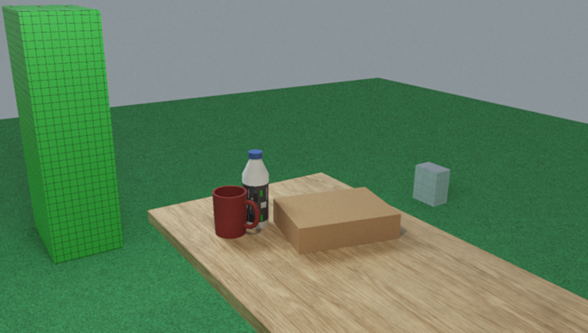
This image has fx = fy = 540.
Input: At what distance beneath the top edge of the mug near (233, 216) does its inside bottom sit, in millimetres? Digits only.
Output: 92
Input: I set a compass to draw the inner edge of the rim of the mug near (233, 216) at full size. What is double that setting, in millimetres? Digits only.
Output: 64
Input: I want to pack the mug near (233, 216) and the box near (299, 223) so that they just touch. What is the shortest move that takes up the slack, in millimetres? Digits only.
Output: 52
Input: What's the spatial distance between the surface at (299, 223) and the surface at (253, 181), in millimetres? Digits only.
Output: 144
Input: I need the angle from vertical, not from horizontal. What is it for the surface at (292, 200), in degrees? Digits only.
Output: 90
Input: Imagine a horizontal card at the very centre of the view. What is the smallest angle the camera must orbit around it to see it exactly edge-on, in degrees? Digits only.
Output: 19
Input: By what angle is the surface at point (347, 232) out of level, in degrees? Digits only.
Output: 90
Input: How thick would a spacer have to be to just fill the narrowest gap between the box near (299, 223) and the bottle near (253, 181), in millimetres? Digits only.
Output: 11
